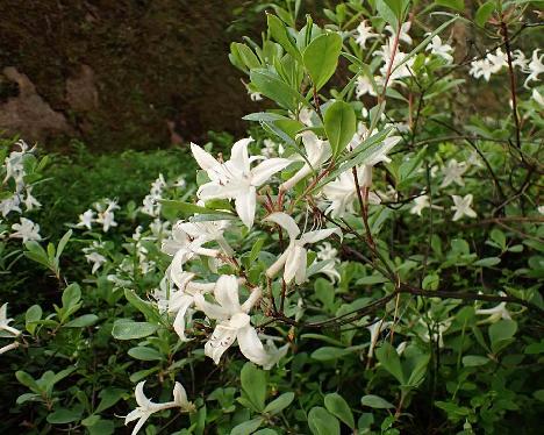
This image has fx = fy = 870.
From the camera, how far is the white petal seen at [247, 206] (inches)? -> ~15.6in
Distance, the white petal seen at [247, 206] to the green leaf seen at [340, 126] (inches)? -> ~2.2in
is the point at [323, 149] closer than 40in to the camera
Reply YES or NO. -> YES
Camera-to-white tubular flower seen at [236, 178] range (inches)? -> ~16.0in
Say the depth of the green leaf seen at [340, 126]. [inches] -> ~15.7in
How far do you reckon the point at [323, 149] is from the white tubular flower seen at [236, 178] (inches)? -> ~1.8in
